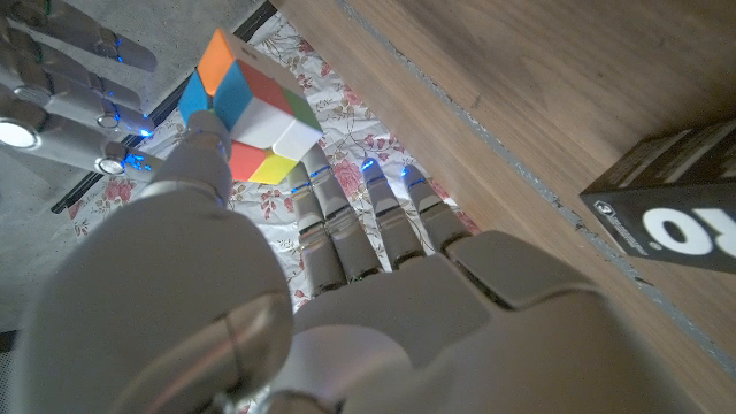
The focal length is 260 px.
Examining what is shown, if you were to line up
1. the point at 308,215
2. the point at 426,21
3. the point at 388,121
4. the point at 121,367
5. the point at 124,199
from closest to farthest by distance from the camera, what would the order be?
the point at 121,367
the point at 308,215
the point at 426,21
the point at 388,121
the point at 124,199

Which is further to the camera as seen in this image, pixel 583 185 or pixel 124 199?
pixel 124 199

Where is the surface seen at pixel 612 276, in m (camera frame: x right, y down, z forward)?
(0.236, 0.055, 0.243)

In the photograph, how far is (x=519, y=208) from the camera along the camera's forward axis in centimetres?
30.6

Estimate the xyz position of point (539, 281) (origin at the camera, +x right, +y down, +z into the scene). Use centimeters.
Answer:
(4.3, 1.5, 6.3)

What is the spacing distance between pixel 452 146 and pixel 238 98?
29.4 cm

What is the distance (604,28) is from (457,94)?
5.47 inches

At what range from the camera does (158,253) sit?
0.148 feet

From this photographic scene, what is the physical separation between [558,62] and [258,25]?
81.1cm

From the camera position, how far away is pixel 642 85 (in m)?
0.123

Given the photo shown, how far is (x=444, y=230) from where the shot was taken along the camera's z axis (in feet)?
0.373

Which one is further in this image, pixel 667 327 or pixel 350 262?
pixel 667 327

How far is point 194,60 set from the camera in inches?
29.67

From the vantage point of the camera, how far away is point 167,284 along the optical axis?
4.1cm

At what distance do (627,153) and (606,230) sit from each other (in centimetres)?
4.0

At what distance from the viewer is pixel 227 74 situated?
11.6 cm

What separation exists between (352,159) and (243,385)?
0.549m

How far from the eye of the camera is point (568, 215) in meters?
0.236

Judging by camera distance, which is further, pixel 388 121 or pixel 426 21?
pixel 388 121

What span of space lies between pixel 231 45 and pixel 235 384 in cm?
13.0

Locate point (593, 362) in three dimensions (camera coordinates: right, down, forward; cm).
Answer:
(4.1, 2.4, 4.6)

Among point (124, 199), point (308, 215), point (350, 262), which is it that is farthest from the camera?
point (124, 199)

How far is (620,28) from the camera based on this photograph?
11.5 centimetres
